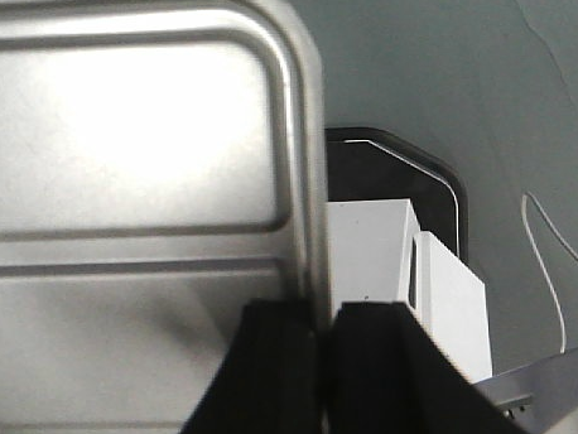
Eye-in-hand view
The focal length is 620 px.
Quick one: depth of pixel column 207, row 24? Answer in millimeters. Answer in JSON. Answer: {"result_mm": 107}
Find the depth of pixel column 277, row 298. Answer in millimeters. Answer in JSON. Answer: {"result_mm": 115}
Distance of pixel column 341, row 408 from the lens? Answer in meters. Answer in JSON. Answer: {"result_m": 0.087}
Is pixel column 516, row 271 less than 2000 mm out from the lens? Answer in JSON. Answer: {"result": true}
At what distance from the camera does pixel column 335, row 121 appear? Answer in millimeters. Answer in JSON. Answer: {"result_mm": 994}
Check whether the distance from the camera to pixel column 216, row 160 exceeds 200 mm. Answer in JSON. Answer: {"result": false}
